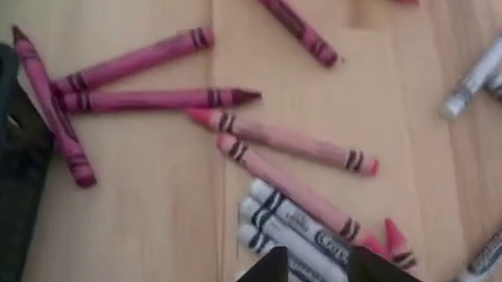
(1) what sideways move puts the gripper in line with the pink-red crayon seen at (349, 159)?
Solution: 1.7 cm to the right.
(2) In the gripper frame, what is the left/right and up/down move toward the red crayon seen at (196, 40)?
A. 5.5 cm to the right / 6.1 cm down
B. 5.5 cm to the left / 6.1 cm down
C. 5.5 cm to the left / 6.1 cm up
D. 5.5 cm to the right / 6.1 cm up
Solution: C.
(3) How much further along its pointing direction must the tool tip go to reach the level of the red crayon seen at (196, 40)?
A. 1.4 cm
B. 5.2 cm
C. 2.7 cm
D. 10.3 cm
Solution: D.
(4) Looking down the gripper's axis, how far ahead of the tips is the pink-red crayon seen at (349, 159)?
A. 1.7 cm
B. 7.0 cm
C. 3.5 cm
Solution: B.
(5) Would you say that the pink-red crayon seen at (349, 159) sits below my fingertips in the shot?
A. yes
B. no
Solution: B.
